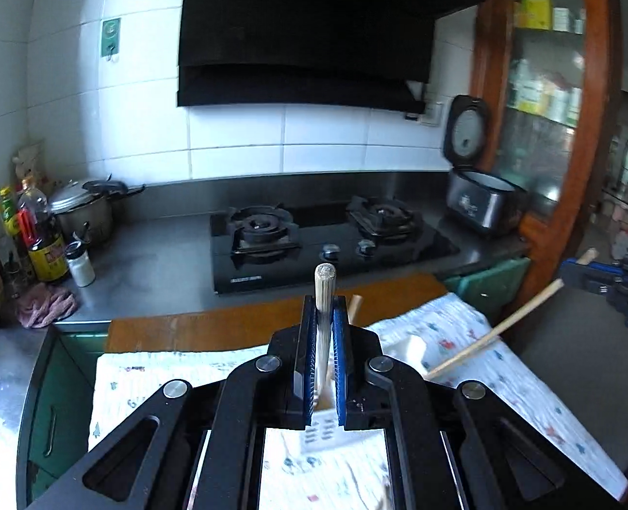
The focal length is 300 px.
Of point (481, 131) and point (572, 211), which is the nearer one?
point (572, 211)

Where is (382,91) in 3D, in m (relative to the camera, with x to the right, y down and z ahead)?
(0.246, -0.584, 0.945)

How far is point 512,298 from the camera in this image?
40.82 inches

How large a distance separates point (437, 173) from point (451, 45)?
603 mm

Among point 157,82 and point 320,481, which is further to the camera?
point 157,82

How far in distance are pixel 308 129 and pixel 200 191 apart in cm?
43.9

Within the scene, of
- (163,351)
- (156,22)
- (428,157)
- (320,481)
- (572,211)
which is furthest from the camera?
(428,157)

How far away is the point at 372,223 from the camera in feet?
3.112

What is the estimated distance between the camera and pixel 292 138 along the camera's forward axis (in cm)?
100.2

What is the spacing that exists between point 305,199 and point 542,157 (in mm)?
992

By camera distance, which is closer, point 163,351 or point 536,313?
point 163,351

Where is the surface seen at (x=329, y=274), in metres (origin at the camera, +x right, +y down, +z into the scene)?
(0.006, 0.007, 0.110)

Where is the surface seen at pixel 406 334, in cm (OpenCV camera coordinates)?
(18.4, 16.2, 56.9)

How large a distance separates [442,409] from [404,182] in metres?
1.257

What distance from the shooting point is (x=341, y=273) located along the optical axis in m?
0.775

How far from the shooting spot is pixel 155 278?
0.687 metres

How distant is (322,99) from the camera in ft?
2.960

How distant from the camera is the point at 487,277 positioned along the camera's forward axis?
0.868 metres

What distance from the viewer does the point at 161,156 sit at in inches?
34.87

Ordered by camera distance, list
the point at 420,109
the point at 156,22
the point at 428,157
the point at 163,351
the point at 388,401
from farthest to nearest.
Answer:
the point at 428,157 > the point at 420,109 > the point at 156,22 > the point at 163,351 > the point at 388,401

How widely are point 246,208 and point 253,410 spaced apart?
2.988 feet

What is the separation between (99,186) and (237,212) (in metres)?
0.448

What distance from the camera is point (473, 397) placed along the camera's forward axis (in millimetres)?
63
